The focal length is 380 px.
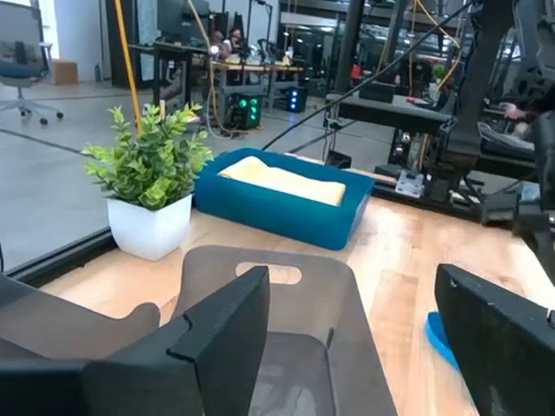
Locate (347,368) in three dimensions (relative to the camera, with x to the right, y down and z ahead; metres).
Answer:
(0.055, 0.126, 0.288)

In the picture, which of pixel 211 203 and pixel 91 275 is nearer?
pixel 91 275

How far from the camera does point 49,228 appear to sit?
222.9 centimetres

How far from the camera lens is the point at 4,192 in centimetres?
260.8

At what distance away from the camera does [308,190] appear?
60.5 cm

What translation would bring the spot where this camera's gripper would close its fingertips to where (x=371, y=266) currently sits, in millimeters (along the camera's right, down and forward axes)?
(105, 58, 380)

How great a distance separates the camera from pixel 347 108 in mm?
1159

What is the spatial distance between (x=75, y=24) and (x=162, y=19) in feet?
6.99

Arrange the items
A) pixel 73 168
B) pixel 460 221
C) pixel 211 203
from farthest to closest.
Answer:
pixel 73 168 > pixel 460 221 > pixel 211 203

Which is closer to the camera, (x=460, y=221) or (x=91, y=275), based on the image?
(x=91, y=275)

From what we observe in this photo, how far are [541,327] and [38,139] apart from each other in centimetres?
433.6

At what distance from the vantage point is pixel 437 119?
103.0 centimetres

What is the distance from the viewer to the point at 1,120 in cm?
411.8

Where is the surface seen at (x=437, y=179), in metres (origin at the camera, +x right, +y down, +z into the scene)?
(0.312, -0.055, 0.700)

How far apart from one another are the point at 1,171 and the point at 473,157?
10.772 ft

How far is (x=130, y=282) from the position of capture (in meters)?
0.41

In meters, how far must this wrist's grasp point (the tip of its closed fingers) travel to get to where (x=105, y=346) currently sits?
0.23

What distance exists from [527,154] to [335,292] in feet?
3.14

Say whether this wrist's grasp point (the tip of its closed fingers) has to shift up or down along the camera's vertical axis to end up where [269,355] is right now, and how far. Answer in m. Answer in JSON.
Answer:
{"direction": "down", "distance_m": 0.107}

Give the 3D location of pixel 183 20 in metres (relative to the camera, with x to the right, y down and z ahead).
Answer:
(-0.947, -1.915, 3.931)

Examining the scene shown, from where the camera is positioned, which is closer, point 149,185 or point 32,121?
point 149,185

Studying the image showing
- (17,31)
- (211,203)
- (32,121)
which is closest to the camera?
(211,203)

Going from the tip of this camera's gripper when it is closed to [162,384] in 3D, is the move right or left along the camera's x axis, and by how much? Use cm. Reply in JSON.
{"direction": "left", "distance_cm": 3.6}

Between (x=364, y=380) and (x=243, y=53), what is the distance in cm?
435.9

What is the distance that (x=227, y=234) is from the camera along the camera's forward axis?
52.8cm

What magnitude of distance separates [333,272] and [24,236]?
227.9 cm

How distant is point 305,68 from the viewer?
4.56 metres
